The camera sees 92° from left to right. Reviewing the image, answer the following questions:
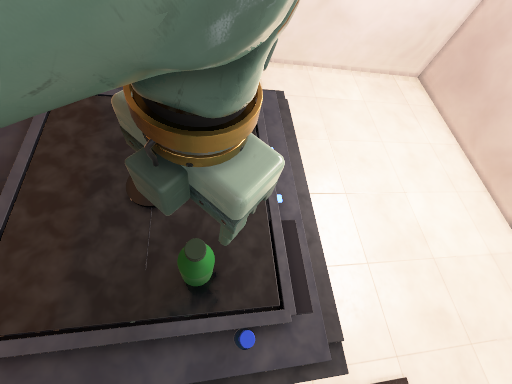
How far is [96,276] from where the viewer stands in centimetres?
48.2

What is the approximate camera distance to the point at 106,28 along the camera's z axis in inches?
2.38

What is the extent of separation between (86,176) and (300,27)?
2244 mm

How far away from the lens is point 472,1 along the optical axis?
6.954ft

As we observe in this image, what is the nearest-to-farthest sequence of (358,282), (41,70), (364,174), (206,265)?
1. (41,70)
2. (206,265)
3. (358,282)
4. (364,174)

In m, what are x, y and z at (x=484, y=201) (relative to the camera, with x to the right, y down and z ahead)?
(1.856, 0.077, 2.022)

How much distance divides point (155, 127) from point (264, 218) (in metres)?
0.507

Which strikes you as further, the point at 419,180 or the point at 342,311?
the point at 419,180

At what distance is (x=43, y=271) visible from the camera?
470mm

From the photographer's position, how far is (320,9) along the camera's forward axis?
6.718 feet

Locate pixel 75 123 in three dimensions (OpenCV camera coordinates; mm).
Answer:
(-463, -176, 639)

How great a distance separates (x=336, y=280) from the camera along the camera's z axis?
4.869 feet

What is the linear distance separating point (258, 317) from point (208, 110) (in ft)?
1.591

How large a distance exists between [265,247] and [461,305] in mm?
1696

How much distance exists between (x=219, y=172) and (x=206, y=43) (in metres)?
0.078

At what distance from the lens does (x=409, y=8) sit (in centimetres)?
211.5

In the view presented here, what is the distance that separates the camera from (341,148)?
2.021 metres

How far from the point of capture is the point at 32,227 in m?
0.503

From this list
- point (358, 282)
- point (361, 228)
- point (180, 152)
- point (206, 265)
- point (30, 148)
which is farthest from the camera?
point (361, 228)

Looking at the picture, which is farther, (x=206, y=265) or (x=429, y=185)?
(x=429, y=185)

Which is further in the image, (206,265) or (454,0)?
(454,0)

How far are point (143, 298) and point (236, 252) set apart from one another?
20.1cm

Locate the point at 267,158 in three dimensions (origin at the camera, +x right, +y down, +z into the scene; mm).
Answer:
(7, -20, 151)
